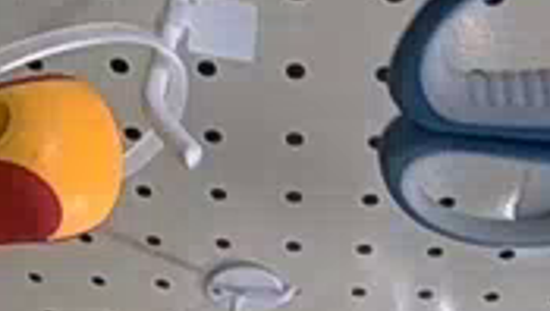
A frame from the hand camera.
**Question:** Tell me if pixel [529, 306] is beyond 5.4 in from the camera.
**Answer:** Yes.

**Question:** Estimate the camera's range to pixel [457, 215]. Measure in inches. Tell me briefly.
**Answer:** Somewhere near 5.7 in.

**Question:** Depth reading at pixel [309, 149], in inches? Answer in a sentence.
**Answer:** That's 9.6 in.

